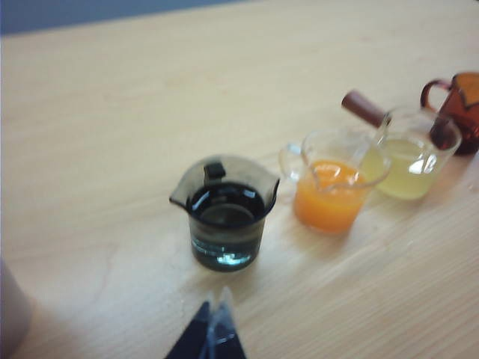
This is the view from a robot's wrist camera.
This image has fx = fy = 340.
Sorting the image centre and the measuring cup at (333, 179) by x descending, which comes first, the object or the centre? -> The object
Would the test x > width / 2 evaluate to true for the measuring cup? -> Yes
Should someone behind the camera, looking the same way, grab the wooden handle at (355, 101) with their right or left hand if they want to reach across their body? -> Left
